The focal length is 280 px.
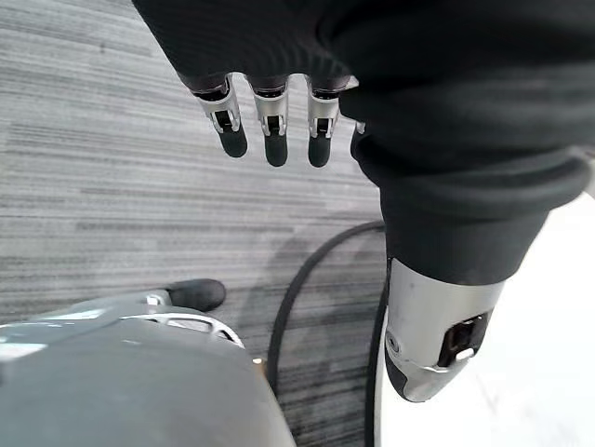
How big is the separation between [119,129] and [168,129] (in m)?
0.092

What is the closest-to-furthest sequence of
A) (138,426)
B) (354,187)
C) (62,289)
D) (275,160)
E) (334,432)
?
1. (138,426)
2. (275,160)
3. (62,289)
4. (334,432)
5. (354,187)

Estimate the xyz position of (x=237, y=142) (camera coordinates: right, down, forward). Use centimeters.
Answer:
(-4.2, -5.6, 17.4)

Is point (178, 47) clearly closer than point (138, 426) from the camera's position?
Yes

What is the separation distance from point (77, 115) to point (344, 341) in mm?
728

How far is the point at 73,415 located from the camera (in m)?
0.141

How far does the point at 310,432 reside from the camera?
1.870 ft

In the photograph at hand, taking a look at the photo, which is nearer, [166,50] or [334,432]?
[166,50]

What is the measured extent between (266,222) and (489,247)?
60.1 centimetres

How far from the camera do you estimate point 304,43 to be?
0.074 metres

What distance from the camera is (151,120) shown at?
2.003 ft

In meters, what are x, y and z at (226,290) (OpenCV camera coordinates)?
(-0.163, 0.119, 0.580)

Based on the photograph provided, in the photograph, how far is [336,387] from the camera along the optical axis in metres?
0.615

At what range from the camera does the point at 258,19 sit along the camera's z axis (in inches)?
2.66

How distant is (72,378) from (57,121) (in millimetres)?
582

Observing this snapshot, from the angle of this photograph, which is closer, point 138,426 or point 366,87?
point 366,87

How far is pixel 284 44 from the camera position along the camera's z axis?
0.246 ft

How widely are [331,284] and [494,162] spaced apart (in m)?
0.636

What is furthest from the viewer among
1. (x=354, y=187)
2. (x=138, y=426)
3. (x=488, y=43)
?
(x=354, y=187)

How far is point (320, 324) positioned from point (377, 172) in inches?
24.02

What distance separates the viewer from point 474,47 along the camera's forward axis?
0.149ft

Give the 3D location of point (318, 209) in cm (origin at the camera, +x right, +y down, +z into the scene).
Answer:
(3.3, -5.7, 72.1)

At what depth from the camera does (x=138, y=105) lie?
1.996 ft
